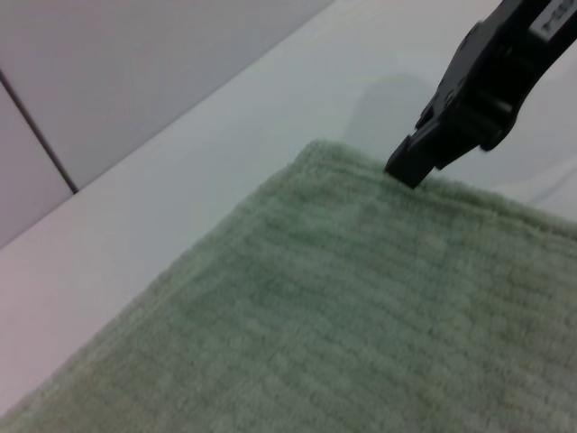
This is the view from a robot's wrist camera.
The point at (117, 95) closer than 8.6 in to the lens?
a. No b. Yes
a
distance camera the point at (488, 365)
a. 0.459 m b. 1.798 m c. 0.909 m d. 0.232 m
d
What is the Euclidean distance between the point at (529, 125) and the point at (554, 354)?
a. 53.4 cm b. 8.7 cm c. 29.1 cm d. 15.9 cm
d
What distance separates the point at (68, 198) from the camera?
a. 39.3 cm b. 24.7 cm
a
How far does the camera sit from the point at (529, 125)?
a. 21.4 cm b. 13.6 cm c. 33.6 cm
c
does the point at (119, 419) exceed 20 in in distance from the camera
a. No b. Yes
a
